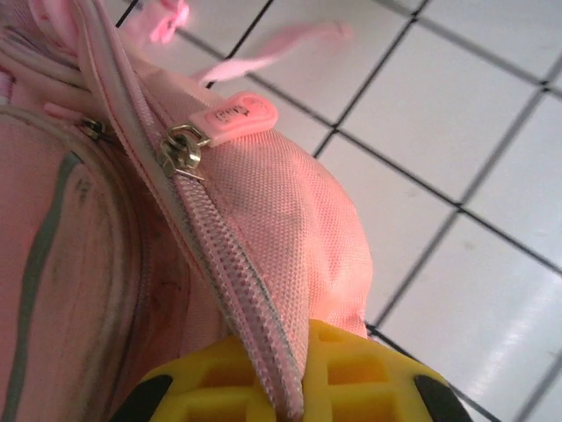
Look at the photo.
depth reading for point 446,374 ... 0.221 m
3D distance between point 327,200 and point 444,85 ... 0.198 m
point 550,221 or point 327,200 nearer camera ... point 327,200
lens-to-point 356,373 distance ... 0.067 m
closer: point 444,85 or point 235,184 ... point 235,184
